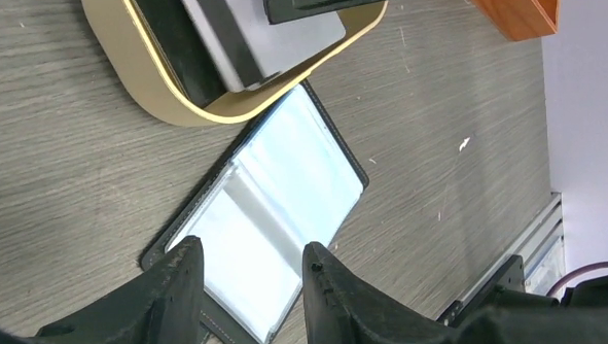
- Please verify whether the lens is less than 70 centimetres from point 374,262.
- Yes.
- Point 600,64 nearer to the lens than point 361,171?
- No.
- Point 52,198 and point 443,186: which is further from the camera?
- Checking point 52,198 against point 443,186, the farther from the camera turns out to be point 443,186.
